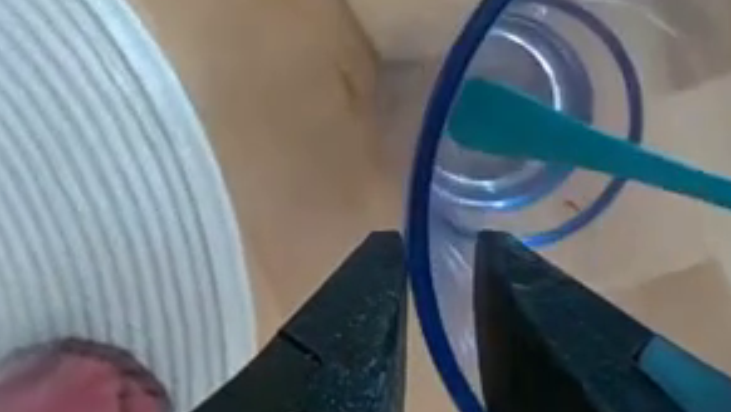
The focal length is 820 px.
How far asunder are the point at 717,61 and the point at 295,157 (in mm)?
129

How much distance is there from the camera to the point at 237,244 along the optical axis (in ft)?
0.80

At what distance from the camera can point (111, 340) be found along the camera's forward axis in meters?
0.25

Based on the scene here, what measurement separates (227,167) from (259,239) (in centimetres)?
2.4

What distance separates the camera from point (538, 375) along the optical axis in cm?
8.1

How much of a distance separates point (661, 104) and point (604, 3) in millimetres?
35

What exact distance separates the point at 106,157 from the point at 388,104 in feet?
0.27

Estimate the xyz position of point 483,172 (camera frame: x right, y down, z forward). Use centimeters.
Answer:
(3.4, -1.0, 23.7)

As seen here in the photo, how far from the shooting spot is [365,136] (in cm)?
24.2

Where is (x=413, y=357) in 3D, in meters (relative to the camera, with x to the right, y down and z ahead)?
(0.014, 0.046, 0.256)

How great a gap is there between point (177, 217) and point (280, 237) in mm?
30

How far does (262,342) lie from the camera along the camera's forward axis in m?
0.25

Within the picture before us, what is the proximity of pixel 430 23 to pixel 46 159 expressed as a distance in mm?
116

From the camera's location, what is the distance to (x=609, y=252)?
254 millimetres

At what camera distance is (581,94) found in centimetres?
24.1

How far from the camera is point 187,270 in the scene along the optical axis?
244 mm

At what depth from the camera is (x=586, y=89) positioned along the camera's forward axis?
0.791 ft

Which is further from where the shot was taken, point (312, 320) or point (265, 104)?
point (265, 104)

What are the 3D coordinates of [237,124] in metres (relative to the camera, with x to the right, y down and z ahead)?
(-0.037, -0.024, 0.239)

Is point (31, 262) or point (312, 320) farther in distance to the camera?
point (31, 262)
